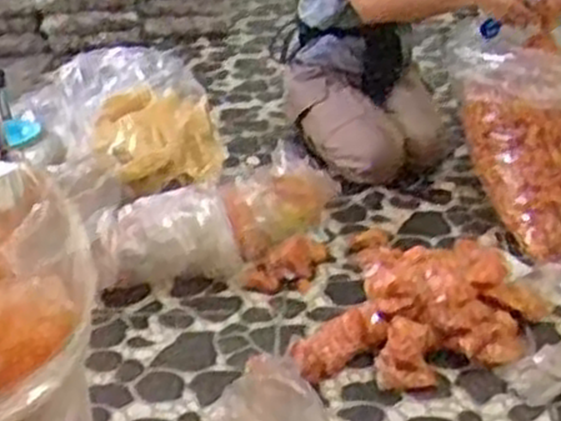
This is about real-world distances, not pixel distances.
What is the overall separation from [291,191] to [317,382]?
0.429 metres

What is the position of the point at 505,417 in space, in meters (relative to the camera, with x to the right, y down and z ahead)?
(0.321, 0.296, 1.354)

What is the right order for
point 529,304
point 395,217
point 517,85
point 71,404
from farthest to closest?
point 395,217 → point 517,85 → point 529,304 → point 71,404

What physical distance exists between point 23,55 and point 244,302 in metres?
1.532

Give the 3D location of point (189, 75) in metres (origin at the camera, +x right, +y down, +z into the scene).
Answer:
(-0.229, -0.338, 2.336)

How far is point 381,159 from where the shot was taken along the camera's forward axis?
1.858 metres

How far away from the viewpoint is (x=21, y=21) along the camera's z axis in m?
2.774

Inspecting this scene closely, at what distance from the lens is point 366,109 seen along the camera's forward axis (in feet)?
6.468

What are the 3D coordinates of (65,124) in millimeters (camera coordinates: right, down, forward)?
(-464, -186, 2015)

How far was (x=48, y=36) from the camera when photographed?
9.158 feet

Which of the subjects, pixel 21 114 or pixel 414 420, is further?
pixel 21 114

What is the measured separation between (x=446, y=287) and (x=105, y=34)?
5.567 ft

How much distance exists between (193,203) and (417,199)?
1.546ft

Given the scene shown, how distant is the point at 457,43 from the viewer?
1.729 meters

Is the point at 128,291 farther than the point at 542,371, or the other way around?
the point at 128,291

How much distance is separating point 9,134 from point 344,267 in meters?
0.767

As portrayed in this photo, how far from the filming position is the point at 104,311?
1628 millimetres

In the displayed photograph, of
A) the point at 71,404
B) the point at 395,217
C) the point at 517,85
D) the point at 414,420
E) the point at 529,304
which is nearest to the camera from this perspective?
the point at 71,404

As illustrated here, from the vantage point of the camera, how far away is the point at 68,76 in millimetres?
2006

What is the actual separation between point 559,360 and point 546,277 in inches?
8.95

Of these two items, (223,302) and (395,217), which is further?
(395,217)

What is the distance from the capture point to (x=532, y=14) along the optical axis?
1570mm

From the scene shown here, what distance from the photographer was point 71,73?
2.004 metres
